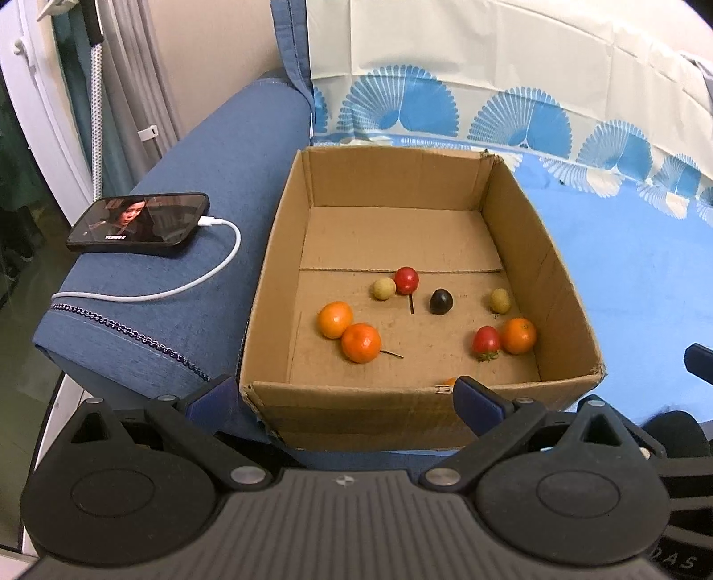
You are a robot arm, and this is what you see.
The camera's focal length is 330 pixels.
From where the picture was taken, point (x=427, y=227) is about 0.46 metres away.
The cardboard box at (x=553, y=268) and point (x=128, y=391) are 0.40 metres apart.
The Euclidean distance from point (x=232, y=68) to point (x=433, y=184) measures 0.72 metres.
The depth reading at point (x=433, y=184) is 0.45 metres.
